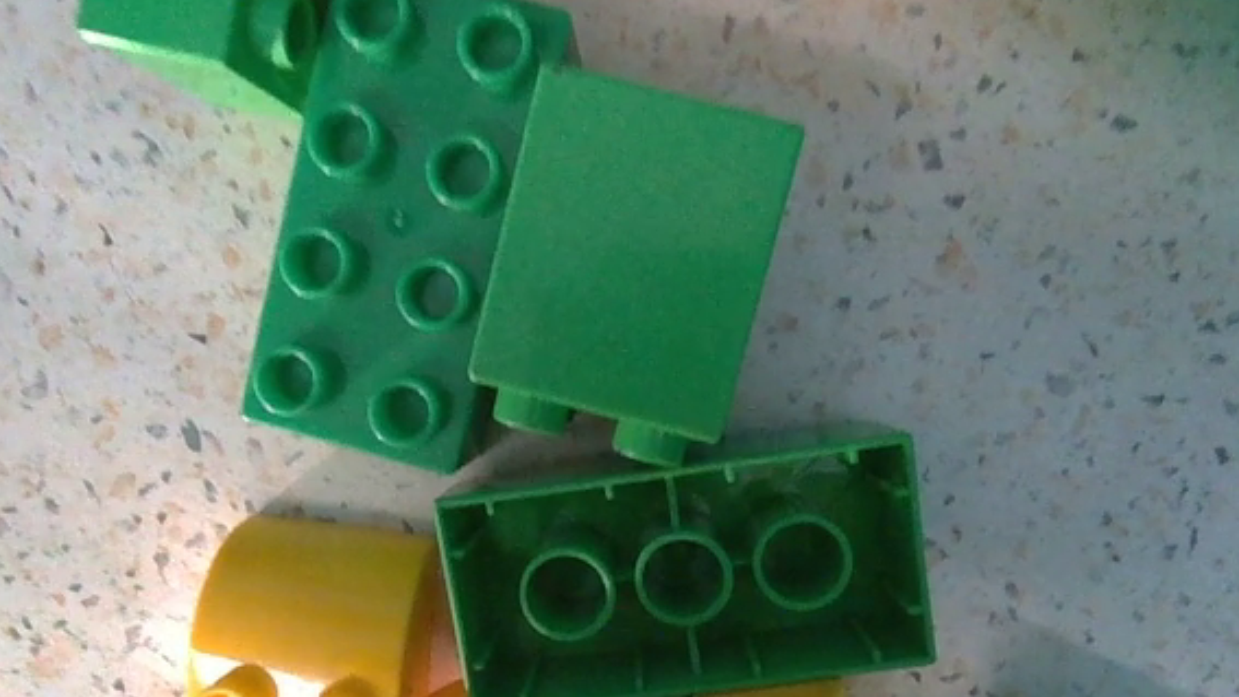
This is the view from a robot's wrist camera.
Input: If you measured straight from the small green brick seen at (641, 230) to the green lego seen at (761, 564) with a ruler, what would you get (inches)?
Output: 1.8 inches.
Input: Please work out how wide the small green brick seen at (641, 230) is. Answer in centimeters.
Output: 3.1 centimeters.
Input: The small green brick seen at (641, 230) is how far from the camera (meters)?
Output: 0.100 meters.
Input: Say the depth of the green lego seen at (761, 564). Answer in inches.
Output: 4.5 inches.
